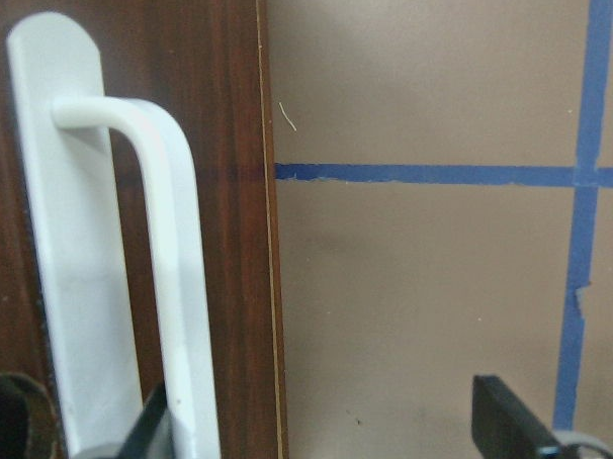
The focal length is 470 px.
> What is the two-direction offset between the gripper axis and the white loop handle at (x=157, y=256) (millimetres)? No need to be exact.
45 mm to the left and 53 mm up should do it.
